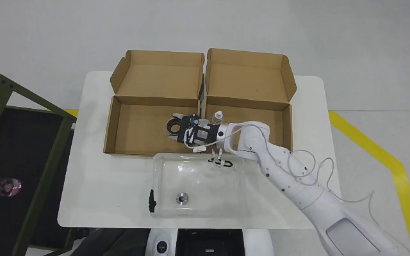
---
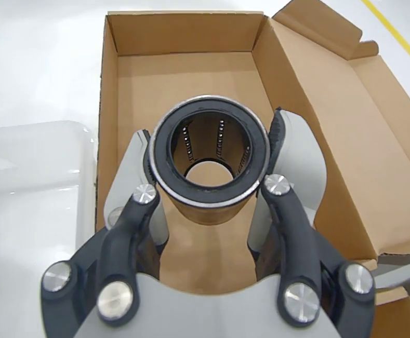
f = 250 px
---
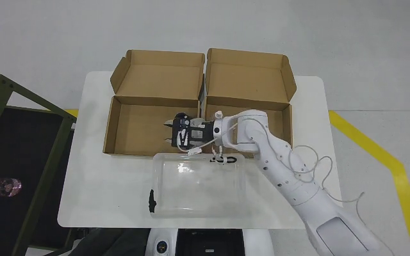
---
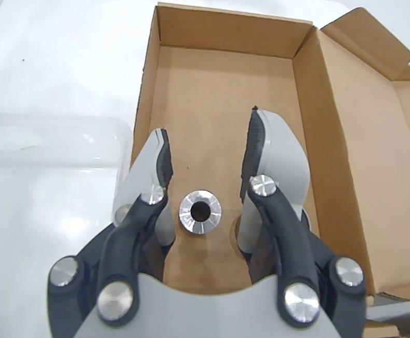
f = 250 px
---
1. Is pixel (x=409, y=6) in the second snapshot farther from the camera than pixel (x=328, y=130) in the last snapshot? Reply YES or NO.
YES
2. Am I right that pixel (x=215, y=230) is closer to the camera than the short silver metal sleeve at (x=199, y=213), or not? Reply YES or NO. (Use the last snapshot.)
NO
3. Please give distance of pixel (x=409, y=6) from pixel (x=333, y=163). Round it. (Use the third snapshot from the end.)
258 cm
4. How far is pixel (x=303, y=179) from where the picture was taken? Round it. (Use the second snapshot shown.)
10 cm
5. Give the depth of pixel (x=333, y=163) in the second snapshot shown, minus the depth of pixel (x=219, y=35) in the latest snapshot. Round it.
-9 cm
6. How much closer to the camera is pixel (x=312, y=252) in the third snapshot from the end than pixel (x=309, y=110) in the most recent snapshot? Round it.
24 cm
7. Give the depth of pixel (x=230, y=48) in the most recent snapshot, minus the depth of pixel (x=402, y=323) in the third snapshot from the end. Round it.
15 cm
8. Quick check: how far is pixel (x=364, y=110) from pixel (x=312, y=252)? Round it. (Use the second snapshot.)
34 cm
